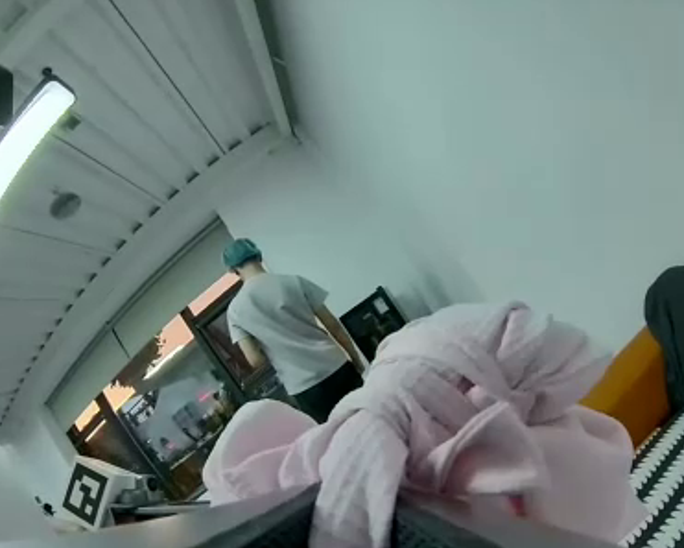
Q: How far away does the spot at pixel (319, 111) sit from the point where this was shot (feet)?
A: Approximately 5.4 ft.
Q: From where the camera sits, does the spot at pixel (378, 237) lie nearer than the spot at pixel (386, 480)? (Y/N)
A: N
Q: Would you say the spot at pixel (312, 152) sits under 4 ft away from the camera? (Y/N)
A: N
Q: So how far away from us is the spot at pixel (467, 523) in this picture (feet)?
A: 0.2 ft, roughly.
Q: whats closer to the camera the spot at pixel (131, 281) or the spot at pixel (347, 368)
A: The spot at pixel (347, 368) is in front.
Q: Now find how far the spot at pixel (347, 368) is from the spot at pixel (386, 480). In feet, please.
A: It's about 3.7 ft.
